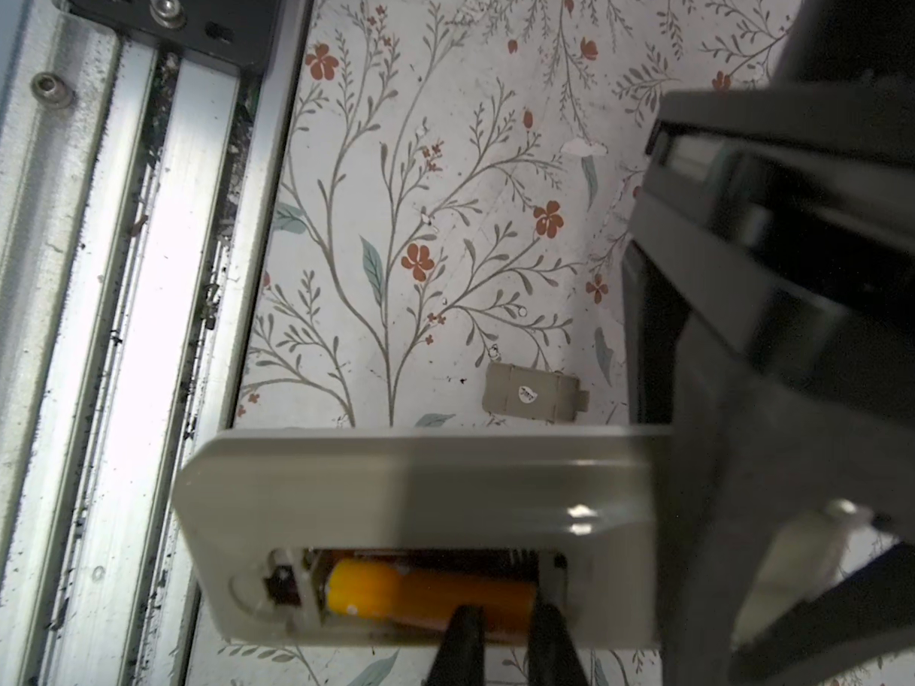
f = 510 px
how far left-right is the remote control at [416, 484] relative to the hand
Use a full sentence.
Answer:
In the left-right direction, the remote control at [416, 484] is displaced from the claw by 0.6 in to the left.
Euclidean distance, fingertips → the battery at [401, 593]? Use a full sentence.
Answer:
The Euclidean distance from the gripper fingertips to the battery at [401, 593] is 0.8 in.
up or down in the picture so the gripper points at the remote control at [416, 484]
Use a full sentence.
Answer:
For pointing at the remote control at [416, 484], the required shift in the wrist image is up.
